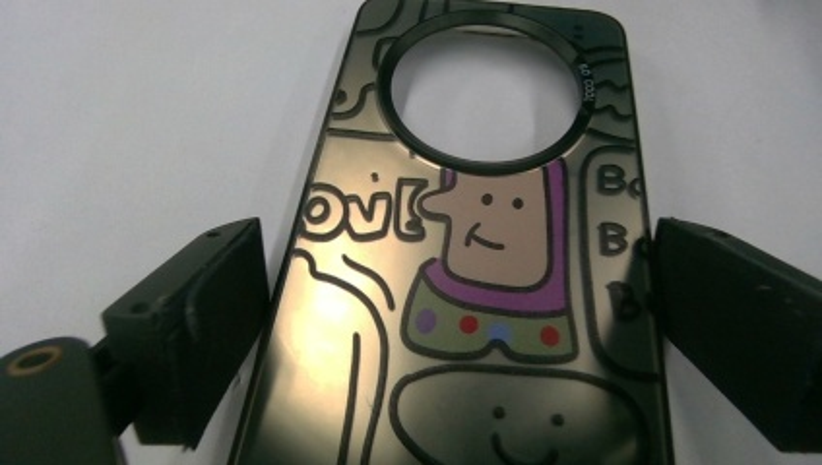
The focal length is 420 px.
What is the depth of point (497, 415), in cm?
7.7
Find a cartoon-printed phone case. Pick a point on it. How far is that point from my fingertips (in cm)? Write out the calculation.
Where the fingertips would meet: pixel (448, 240), depth ≈ 11.2 cm
Cartoon-printed phone case: pixel (460, 349), depth ≈ 8.2 cm
Ahead = object depth − fingertip depth = 8.2 − 11.2 = -3.0 cm
Right of the fingertips ≈ 0.0 cm
Down from the fingertips ≈ 2.1 cm
Straight-line distance = √(ahead² + right² + down²) = √((-3.0)² + 0.0² + 2.1²) = 3.7 cm
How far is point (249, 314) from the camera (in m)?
0.081
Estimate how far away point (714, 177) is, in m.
0.112
